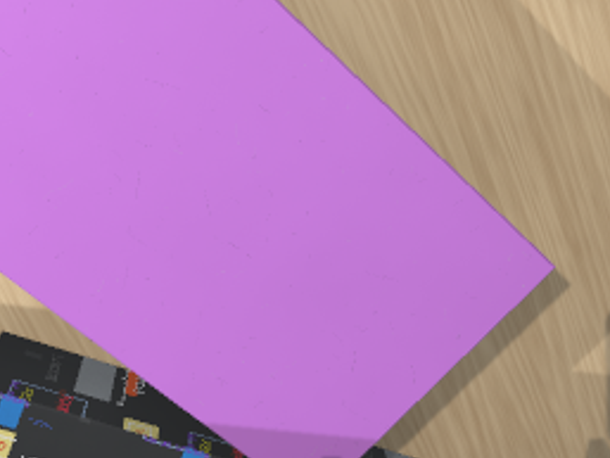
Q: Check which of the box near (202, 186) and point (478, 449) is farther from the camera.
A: point (478, 449)
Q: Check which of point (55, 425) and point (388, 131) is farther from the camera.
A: point (55, 425)
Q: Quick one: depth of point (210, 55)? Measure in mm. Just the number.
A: 256
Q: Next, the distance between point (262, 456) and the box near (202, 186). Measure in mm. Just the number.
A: 102
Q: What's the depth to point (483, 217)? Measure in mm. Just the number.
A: 283
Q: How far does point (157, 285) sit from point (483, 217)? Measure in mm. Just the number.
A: 110
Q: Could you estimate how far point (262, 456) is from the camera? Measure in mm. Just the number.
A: 303
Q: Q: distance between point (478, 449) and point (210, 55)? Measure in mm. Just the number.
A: 244
